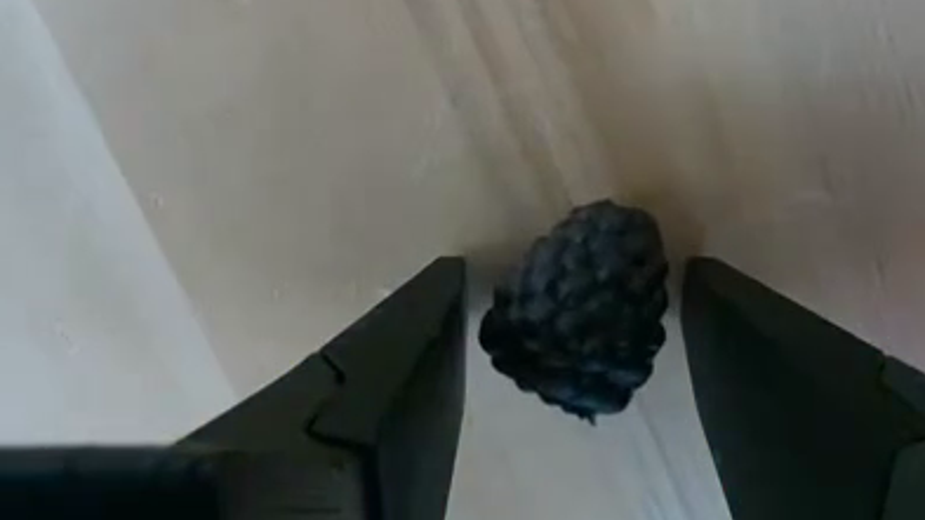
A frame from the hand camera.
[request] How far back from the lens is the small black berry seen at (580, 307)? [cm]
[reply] around 10 cm
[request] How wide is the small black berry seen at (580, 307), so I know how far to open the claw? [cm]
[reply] around 2 cm
